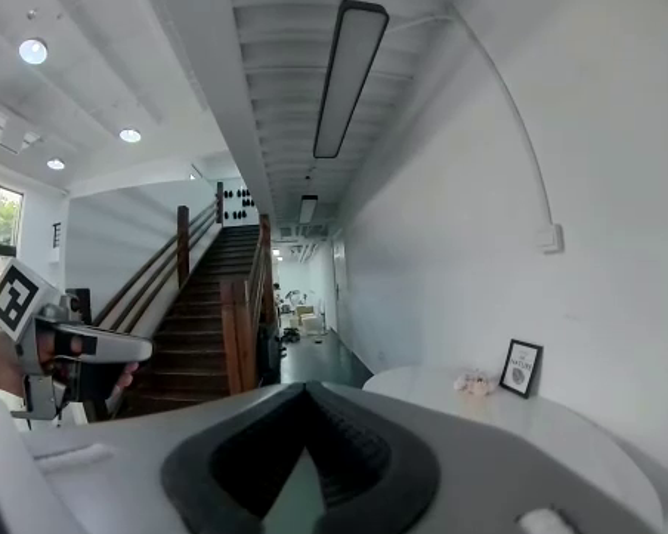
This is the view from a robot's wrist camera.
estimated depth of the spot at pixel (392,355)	208 cm
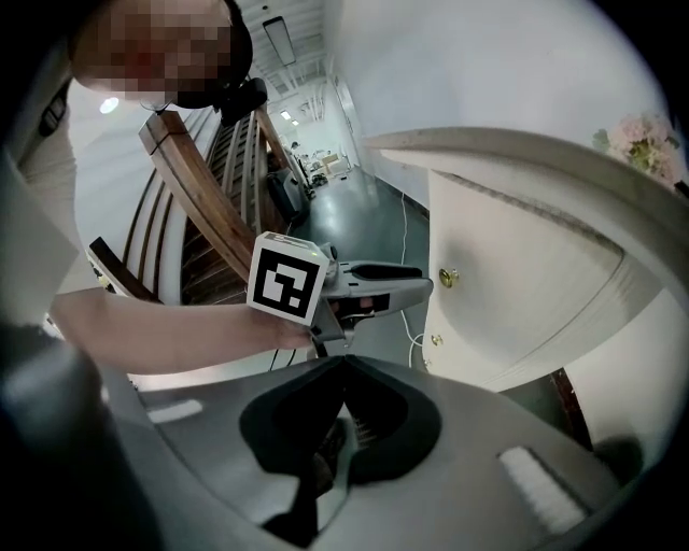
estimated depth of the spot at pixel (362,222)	164 cm
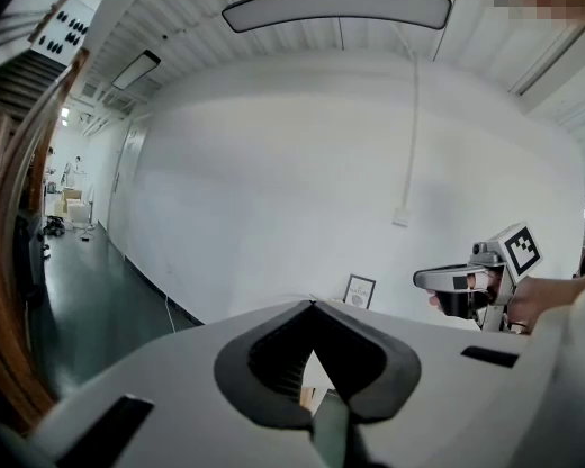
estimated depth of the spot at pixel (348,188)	94 cm
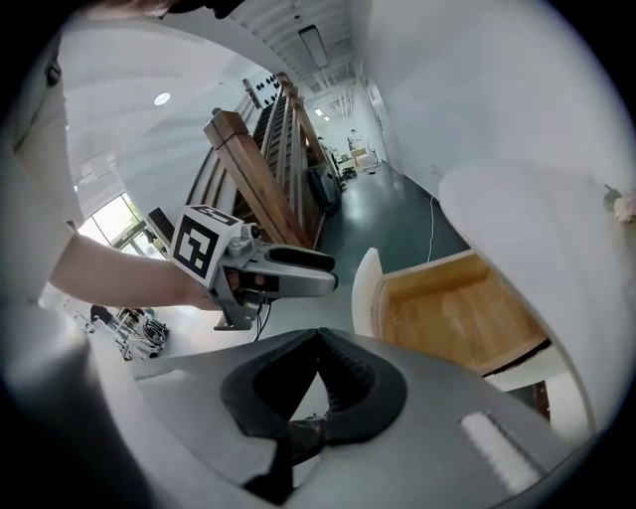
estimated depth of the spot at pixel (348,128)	370 cm
